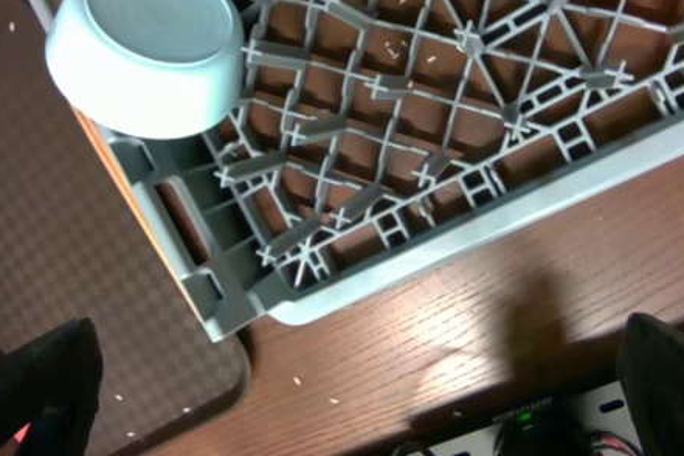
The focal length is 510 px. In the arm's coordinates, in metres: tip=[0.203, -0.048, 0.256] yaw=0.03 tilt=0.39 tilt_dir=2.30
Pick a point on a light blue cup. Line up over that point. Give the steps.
Light blue cup: pixel (145, 38)
Spot straight below the gripper: (461, 179)
Offset right in the picture ≈ -0.167 m
Offset up in the picture ≈ 0.084 m
Picture right, in the arm's axes = (cos(yaw), sin(yaw)) = (cos(0.03), sin(0.03)) = (1.000, 0.030)
Picture up, in the arm's axes = (-sin(yaw), cos(yaw)) = (-0.030, 1.000)
Move = offset right × picture right + offset up × picture up = -0.167 × (1.000, 0.030) + 0.084 × (-0.030, 1.000) = (-0.170, 0.079) m
New position = tip + move = (0.203, -0.048) + (-0.170, 0.079) = (0.033, 0.031) m
Distance to move = √((-0.170)² + 0.079²) = 0.187 m
Lined up before the move (within 0.02 m)? 0.187 ≥ 0.02, so no
